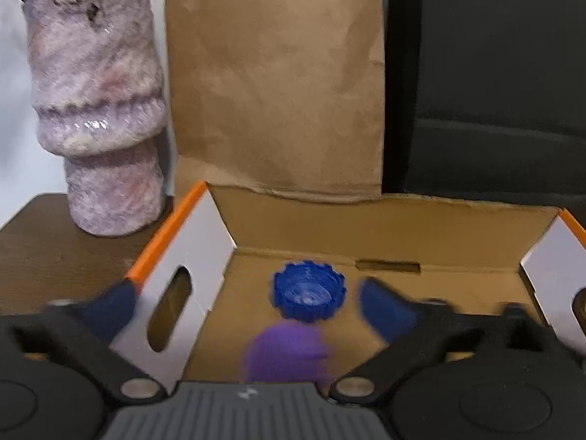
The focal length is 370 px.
- How far does the camera sit from the brown desk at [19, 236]? Roughly is fine. Tell me briefly.
- 355 mm, roughly.
- How far does the camera sit from the vase? Roughly is fine. Tell me briefly.
- 287 mm, roughly.
- How far does the camera sit from the black bag at [506, 69]? Roughly is fine. Tell me briefly.
- 243 mm, roughly.
- How far does the camera sit from the brown paper bag at [275, 69]? Roughly is fine. Tell me briefly.
- 313 mm, roughly.
- How far does the camera sit from the blue cap? Roughly is fine. Tell me briefly.
- 257 mm, roughly.
- How far does the camera sit from the open cardboard box? Roughly is fine. Tell me briefly.
- 290 mm, roughly.
- Any idea how wide the blue cap is? Roughly is fine. Tell me briefly.
- Roughly 53 mm.
